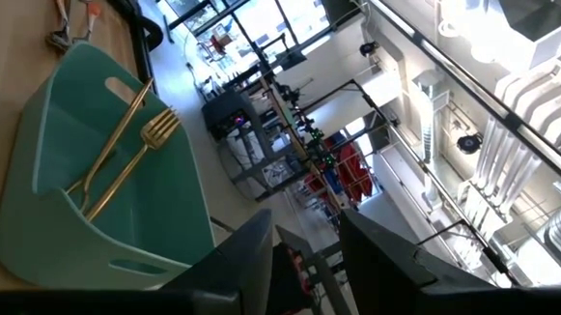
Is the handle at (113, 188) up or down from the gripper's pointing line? down
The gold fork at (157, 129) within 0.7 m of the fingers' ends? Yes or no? yes
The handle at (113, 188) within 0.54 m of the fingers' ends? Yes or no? yes
